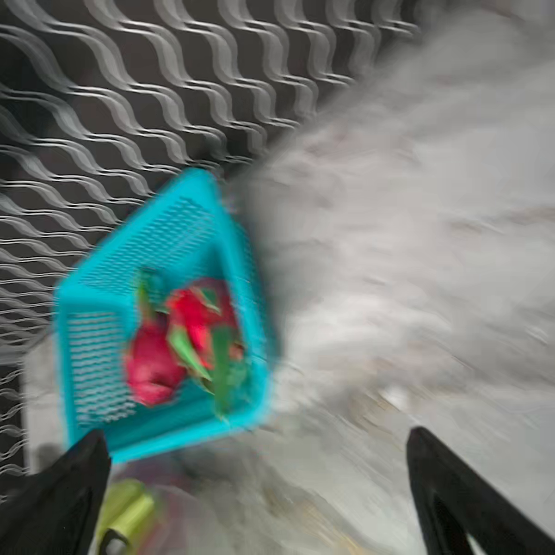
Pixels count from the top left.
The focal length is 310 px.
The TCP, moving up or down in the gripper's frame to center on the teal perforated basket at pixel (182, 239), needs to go 0.08 metres down.
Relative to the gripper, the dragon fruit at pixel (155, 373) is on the left.
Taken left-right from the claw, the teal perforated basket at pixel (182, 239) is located 0.12 metres left.
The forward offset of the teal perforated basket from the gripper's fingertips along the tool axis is 0.37 metres.
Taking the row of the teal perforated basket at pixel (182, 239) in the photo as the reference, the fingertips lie below it.
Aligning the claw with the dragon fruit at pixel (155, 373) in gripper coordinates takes 0.14 metres left and 0.20 metres down.
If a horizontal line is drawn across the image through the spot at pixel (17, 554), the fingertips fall above it.
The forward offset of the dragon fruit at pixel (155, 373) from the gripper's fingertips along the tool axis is 0.24 metres.
